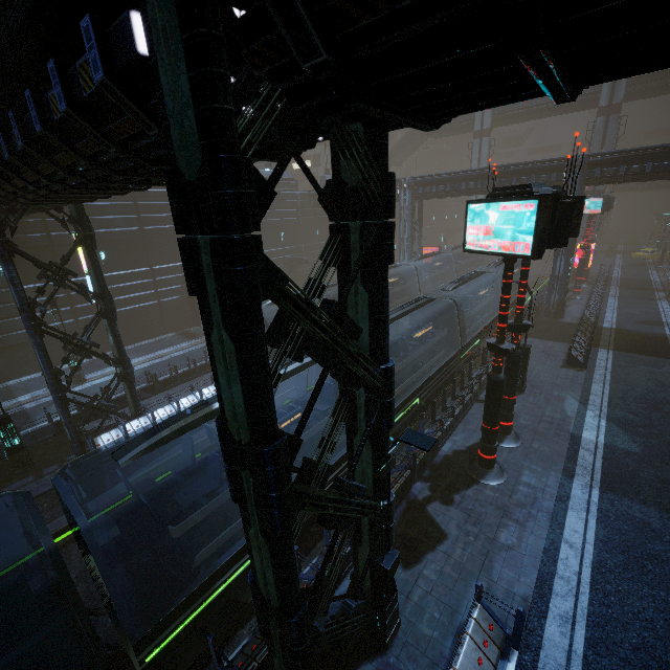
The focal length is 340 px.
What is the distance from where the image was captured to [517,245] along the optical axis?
8.75 m

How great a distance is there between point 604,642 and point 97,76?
13.3m

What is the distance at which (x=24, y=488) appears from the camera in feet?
42.2

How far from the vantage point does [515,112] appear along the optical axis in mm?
45000

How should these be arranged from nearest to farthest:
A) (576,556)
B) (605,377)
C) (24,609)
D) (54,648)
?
1. (24,609)
2. (54,648)
3. (576,556)
4. (605,377)

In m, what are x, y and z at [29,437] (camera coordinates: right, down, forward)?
(-13.85, 4.63, 15.20)

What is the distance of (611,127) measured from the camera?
38.8 m

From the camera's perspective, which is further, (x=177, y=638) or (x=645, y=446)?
(x=645, y=446)

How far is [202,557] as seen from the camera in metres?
7.22

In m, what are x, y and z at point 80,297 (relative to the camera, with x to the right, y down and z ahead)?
(-18.61, -2.71, 24.45)

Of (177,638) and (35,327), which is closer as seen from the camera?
(177,638)

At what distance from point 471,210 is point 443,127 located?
51.2 meters

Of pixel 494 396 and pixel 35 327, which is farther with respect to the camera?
pixel 35 327

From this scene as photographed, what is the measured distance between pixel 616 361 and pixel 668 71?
38.6 metres

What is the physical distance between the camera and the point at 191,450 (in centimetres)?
832

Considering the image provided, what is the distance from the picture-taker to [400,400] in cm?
1330

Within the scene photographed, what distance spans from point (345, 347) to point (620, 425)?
15839 millimetres

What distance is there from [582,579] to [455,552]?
3.07 m

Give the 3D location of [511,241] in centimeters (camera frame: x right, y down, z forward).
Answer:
(469, -249, 891)

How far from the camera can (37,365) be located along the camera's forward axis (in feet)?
76.7

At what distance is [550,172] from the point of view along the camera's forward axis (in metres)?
25.3

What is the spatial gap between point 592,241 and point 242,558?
43975mm

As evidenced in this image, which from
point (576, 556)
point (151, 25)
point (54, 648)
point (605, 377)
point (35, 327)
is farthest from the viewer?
point (605, 377)
